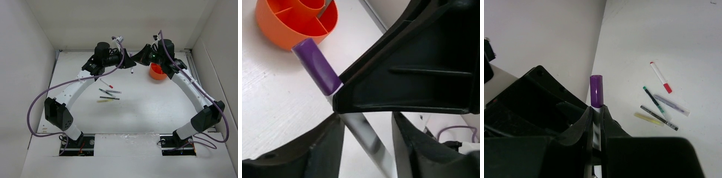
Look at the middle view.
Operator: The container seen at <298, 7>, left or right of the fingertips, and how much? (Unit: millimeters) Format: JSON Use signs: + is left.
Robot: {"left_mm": 133}
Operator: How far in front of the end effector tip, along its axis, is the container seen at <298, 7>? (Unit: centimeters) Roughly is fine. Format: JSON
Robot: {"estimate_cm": 28}
